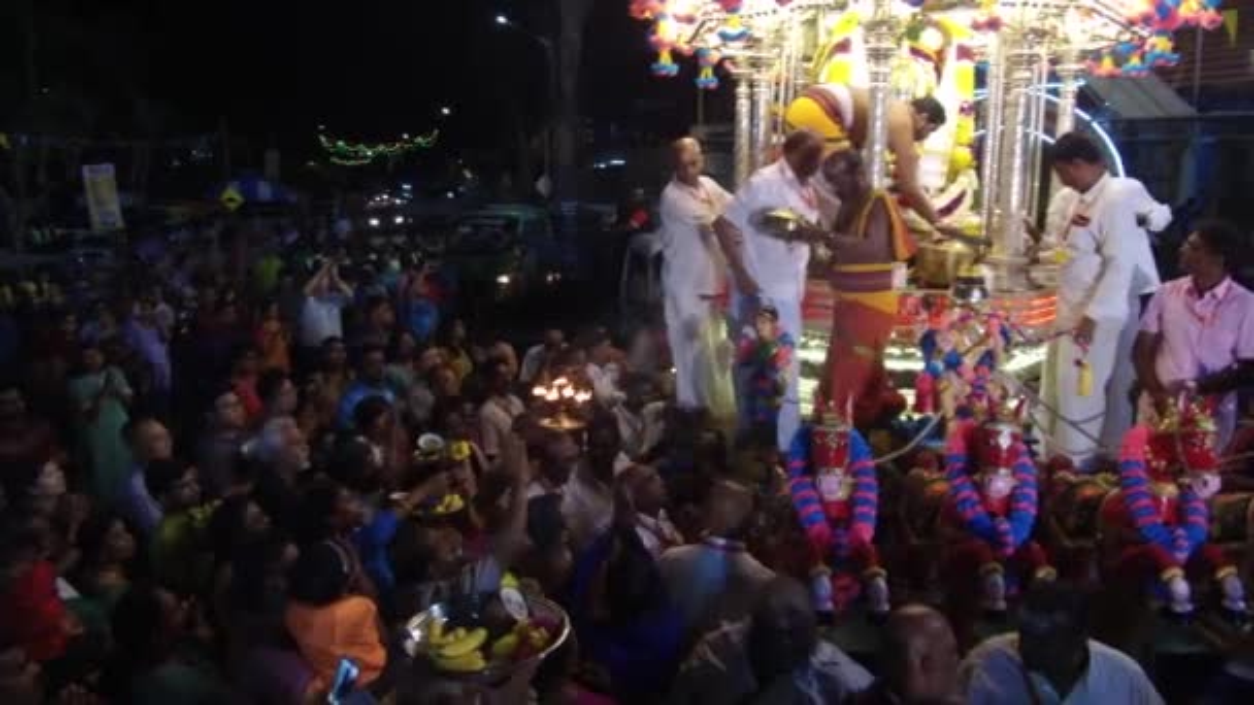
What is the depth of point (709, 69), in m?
9.586
